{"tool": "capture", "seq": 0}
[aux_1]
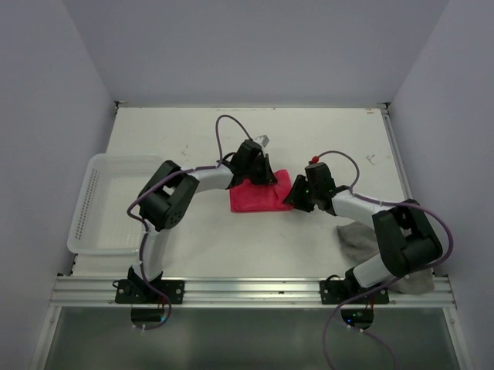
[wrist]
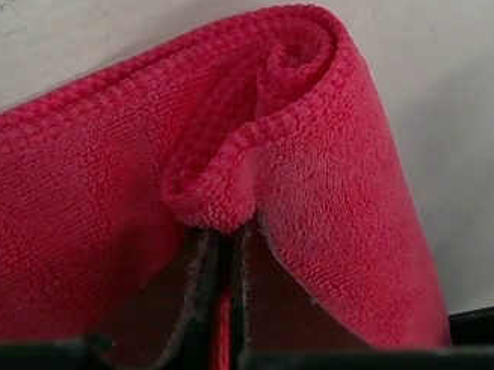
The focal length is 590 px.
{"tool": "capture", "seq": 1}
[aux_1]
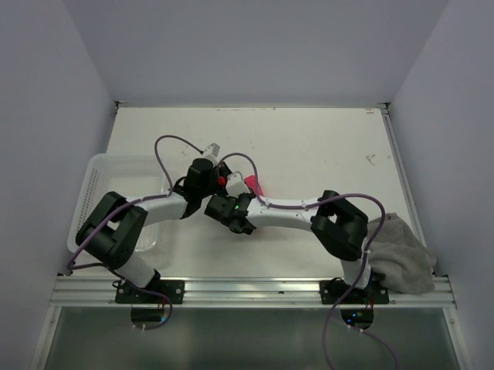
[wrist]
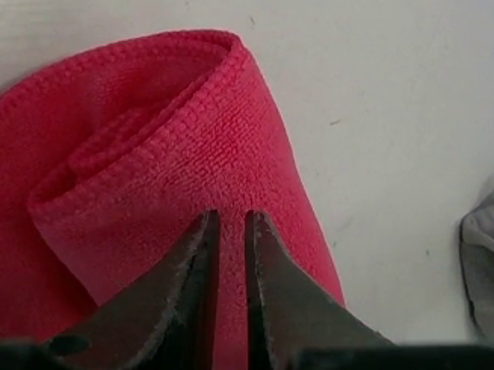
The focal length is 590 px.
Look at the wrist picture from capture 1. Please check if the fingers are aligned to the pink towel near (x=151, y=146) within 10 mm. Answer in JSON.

{"answer": false}

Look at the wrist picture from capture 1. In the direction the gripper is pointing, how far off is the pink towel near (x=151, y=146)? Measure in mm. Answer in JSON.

{"answer_mm": 11}

